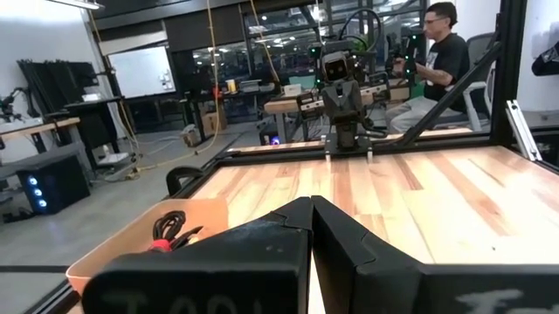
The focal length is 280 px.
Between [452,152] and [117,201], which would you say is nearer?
[452,152]

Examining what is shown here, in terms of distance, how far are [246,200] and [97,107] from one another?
4191mm

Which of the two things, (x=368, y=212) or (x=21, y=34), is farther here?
(x=21, y=34)

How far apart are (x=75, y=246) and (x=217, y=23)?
354.4 centimetres

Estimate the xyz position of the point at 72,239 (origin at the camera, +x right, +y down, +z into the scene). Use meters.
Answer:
(-1.781, 0.677, 2.381)

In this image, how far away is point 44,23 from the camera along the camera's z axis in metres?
3.976

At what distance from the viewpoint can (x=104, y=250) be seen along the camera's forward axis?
1.162ft

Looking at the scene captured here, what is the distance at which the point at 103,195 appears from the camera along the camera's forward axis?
3.298 metres

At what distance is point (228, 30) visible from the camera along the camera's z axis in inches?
171.28

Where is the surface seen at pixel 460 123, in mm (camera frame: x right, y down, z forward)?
(1328, -273, 2091)

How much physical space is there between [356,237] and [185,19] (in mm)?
4993

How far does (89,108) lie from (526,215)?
4503 millimetres

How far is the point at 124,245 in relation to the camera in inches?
14.89

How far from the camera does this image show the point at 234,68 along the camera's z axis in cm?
446.6

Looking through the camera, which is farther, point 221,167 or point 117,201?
point 117,201

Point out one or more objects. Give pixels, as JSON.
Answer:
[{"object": "cables", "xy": [170, 231]}, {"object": "person", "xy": [441, 52]}]

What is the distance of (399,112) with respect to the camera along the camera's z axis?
2.412 m

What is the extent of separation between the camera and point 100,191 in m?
3.450
